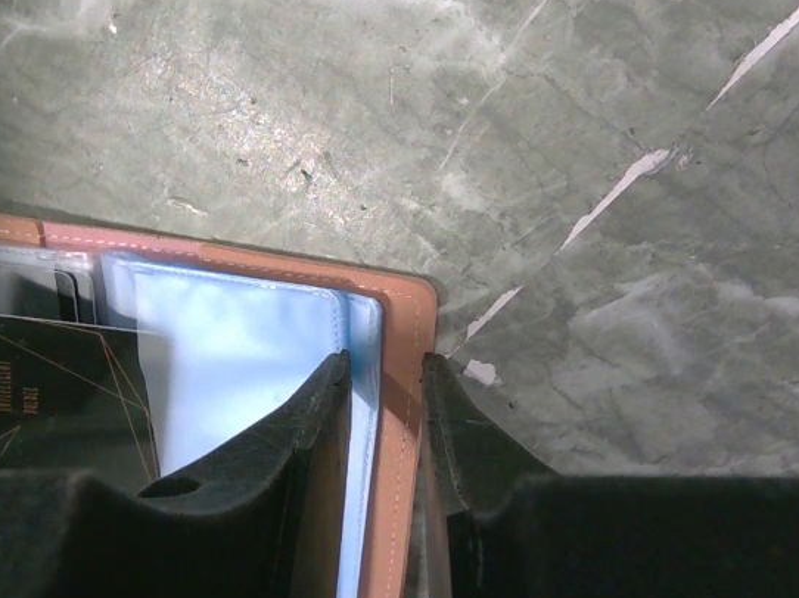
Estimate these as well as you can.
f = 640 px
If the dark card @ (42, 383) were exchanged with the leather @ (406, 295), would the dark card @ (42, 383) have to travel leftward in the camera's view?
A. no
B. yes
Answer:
A
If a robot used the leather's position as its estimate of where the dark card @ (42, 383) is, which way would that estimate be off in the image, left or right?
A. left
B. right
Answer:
B
